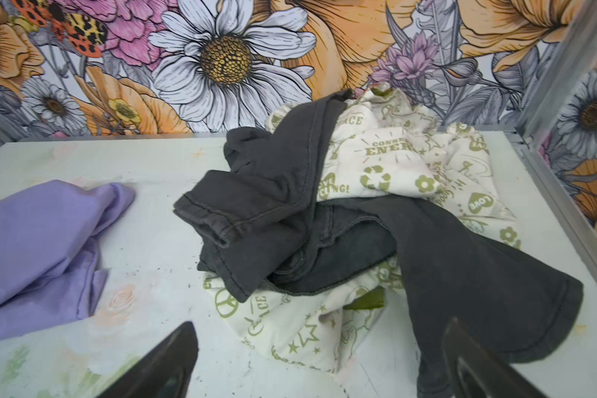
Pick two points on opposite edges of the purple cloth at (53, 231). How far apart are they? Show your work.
True size: about 20.8 cm
Opposite edges: (53, 180), (53, 326)
Size in the image = 326 - 180 = 146 px
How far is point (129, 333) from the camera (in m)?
0.292
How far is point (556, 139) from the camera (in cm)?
43.8
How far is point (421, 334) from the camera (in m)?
0.201
